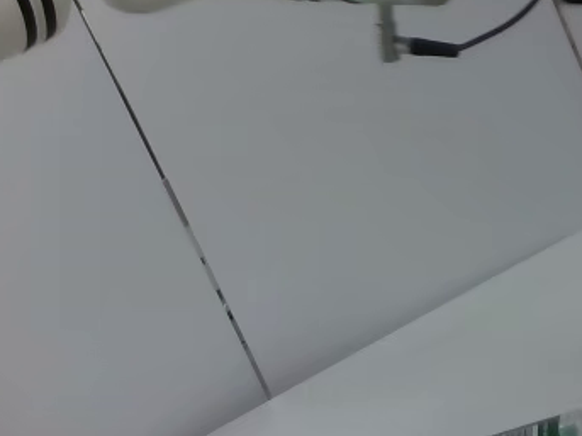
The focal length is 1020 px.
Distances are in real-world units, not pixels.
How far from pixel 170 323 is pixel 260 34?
0.266m

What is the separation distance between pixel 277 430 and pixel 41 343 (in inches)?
8.44

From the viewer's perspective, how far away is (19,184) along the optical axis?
2.876ft

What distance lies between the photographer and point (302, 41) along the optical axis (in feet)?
3.014

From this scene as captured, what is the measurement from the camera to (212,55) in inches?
35.62

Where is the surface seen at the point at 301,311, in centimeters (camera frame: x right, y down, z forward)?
(0.9, 8.5, 93.4)

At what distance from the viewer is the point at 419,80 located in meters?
0.942

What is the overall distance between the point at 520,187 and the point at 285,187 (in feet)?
0.746

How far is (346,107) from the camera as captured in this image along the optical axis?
932 millimetres

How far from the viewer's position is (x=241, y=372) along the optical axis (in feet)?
3.031

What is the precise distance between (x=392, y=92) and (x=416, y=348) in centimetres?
23.8

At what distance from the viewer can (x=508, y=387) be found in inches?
27.11

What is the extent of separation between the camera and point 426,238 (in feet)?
3.131

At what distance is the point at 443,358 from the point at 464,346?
0.019 m

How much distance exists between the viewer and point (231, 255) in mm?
920

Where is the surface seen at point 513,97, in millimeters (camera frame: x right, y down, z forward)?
(211, -114, 961)

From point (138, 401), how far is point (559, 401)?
1.332 ft

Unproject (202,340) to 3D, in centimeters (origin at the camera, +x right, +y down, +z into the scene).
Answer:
(-7.7, 10.8, 91.6)
